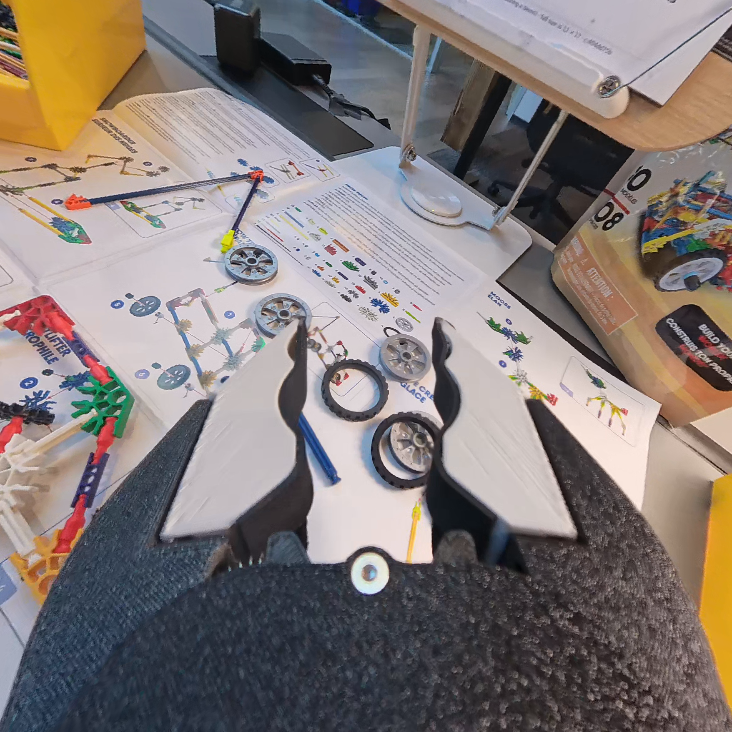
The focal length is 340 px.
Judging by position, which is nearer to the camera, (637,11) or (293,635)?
(293,635)

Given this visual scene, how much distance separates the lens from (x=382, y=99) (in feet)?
8.103

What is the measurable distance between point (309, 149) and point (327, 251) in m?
0.166

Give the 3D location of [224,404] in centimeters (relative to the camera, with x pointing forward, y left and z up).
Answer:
(9.1, 3.7, -1.0)

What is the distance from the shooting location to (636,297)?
289mm

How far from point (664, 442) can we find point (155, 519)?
0.356 m

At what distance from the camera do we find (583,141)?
61.33 inches

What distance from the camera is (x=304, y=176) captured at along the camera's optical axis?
13.47 inches

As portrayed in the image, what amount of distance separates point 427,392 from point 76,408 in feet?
0.658

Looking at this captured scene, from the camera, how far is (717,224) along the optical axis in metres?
0.244

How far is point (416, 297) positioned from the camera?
0.291 m

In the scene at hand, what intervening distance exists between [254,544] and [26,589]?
14.1 cm

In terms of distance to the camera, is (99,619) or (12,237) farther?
(12,237)

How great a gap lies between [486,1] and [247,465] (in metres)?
0.341

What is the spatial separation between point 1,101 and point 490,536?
0.383 metres

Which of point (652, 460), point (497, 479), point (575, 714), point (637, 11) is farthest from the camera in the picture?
point (652, 460)

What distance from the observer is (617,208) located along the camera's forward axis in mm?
320

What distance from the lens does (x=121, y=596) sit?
5.4 cm

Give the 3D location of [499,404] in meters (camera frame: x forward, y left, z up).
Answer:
(0.090, -0.036, -0.010)

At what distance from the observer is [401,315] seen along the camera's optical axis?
0.276 metres

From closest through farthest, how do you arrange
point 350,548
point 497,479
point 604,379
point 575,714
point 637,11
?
1. point 575,714
2. point 497,479
3. point 350,548
4. point 637,11
5. point 604,379

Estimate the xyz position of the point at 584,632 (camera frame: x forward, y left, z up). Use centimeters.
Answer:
(4.6, -3.0, -3.6)

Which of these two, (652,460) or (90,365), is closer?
(90,365)
